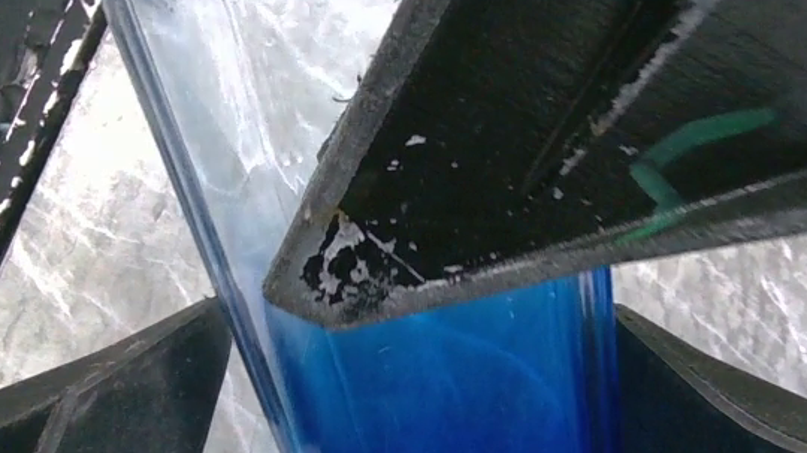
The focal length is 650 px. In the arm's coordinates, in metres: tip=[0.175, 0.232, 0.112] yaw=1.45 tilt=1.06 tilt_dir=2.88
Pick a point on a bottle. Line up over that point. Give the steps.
Bottle: pixel (441, 408)
Where the gripper would land: (408, 319)
Offset right in the picture ≈ -0.002 m
Offset up in the picture ≈ -0.017 m
Picture right, in the arm's axes = (cos(yaw), sin(yaw)) = (cos(1.45), sin(1.45)) = (0.121, 0.993)
Picture up, in the arm's axes = (-sin(yaw), cos(yaw)) = (-0.993, 0.121)
Move = offset right × picture right + offset up × picture up = -0.002 × (0.121, 0.993) + (-0.017) × (-0.993, 0.121) = (0.017, -0.004) m
Goal = tip + move = (0.175, 0.232) + (0.017, -0.004) = (0.192, 0.228) m
Distance to move = √(0.017² + (-0.004)²) = 0.017 m
Lined up before moving (within 0.02 m)? 0.017 < 0.02, so yes
